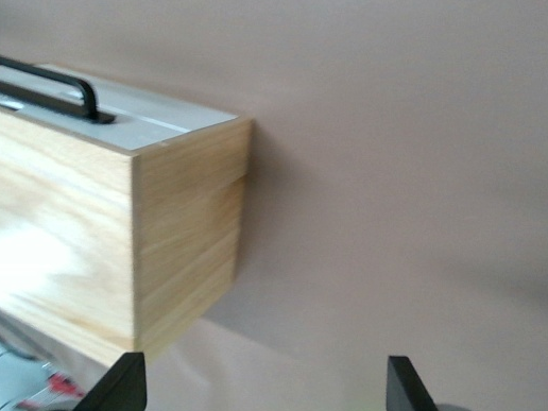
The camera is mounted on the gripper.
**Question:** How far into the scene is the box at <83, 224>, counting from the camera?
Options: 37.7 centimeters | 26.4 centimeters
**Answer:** 37.7 centimeters

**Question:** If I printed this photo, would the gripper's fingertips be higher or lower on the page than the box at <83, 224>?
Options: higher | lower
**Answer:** lower

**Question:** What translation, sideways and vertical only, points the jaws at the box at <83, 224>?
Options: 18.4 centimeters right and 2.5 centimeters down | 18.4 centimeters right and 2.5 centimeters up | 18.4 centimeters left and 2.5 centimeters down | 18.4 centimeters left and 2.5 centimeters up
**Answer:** 18.4 centimeters left and 2.5 centimeters up

